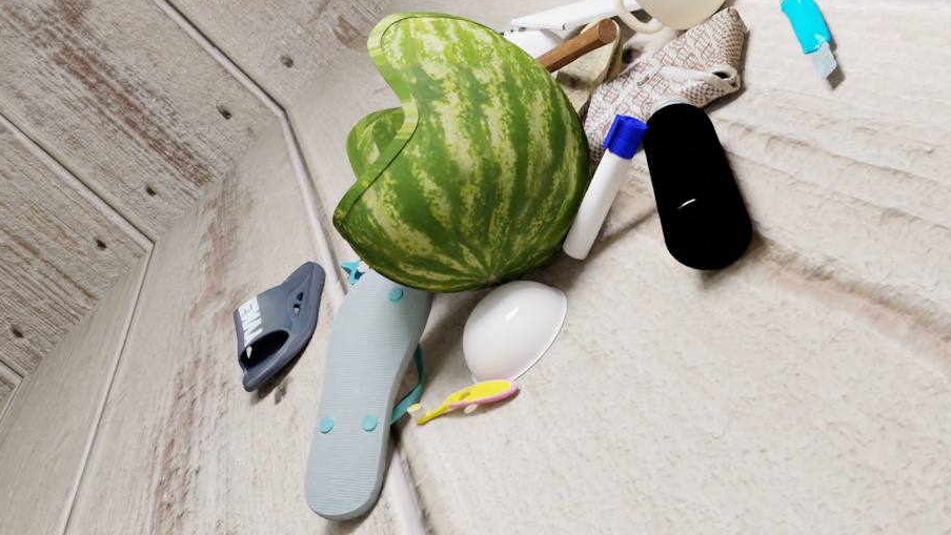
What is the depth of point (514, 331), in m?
0.820
